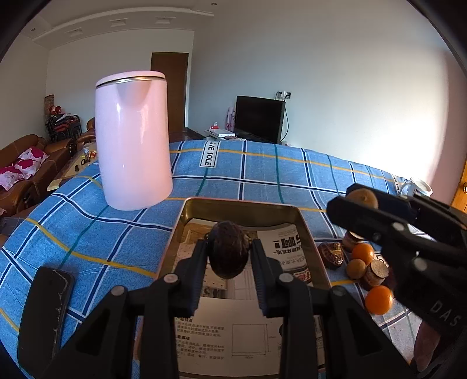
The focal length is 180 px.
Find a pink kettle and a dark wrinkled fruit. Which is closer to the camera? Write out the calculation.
Pink kettle: pixel (133, 140), depth ≈ 21.7 cm
Dark wrinkled fruit: pixel (228, 253), depth ≈ 10.1 cm
Compare the depths: 10.1 < 21.7
Answer: dark wrinkled fruit
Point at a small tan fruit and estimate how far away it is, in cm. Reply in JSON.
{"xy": [355, 268], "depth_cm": 17.0}
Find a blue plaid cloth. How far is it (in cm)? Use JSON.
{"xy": [263, 172], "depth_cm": 38.2}
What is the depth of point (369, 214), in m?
0.073
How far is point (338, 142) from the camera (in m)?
1.200
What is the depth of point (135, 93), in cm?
18.0
